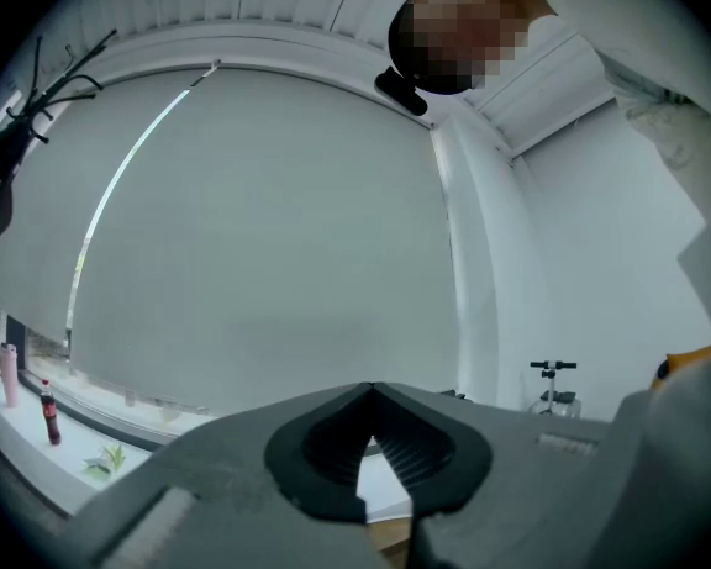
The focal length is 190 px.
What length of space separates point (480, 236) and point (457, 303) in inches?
14.26

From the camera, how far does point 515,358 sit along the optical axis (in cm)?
70.9

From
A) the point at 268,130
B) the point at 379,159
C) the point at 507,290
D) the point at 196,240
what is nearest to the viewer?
the point at 196,240

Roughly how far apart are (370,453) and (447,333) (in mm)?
660

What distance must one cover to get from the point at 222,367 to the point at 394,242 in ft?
2.639

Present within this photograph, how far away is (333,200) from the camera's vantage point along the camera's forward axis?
28.97 inches

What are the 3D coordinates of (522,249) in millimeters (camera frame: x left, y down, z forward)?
(-1099, -235, 958)

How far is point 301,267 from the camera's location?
0.639m

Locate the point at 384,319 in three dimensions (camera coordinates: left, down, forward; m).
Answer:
(-0.114, 0.137, 0.717)

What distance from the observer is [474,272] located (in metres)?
0.821

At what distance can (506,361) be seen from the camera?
2.175ft

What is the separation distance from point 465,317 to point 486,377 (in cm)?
30.1

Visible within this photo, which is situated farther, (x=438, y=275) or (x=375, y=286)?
(x=438, y=275)

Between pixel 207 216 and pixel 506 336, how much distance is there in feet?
4.359

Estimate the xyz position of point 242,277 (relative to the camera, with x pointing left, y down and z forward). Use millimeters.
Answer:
(370, -25, 562)

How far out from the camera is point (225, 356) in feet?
1.633

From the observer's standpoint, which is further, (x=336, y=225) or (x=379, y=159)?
(x=379, y=159)

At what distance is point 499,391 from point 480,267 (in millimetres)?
586

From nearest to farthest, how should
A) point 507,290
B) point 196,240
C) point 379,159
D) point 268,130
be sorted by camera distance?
point 196,240
point 268,130
point 507,290
point 379,159

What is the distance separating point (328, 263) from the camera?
0.679 metres

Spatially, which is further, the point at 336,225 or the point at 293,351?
the point at 336,225

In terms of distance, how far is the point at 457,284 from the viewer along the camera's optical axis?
898 millimetres

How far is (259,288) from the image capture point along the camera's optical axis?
57.7 centimetres
